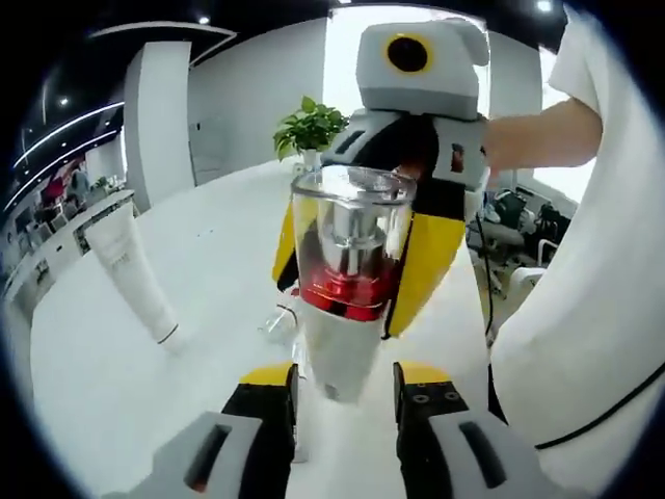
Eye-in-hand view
### Now determine: the point at (303, 258) or the point at (384, 343), which is farther from the camera?
the point at (384, 343)

### 30 cm: is the point at (495, 131) farther than that from the camera? (yes/no)
no

### What's the camera's distance to the point at (391, 217)? Report lengths in cm.
6.5 cm

### Could you estimate how far the point at (220, 164) is from the camera? Report lengths in cm.
258.3 cm

### Find the depth of the point at (253, 267). Report lengths in cm.
35.9 cm

### what's the real distance the point at (495, 131) to the point at (253, 267)
Report lengths in cm.
38.5 cm

### From this vantage point, how far off is the point at (254, 278)? Report lengths in cm.
33.8 cm

### Can you measure the point at (384, 343) to the point at (254, 278)? Report lengths in cm.
22.6 cm

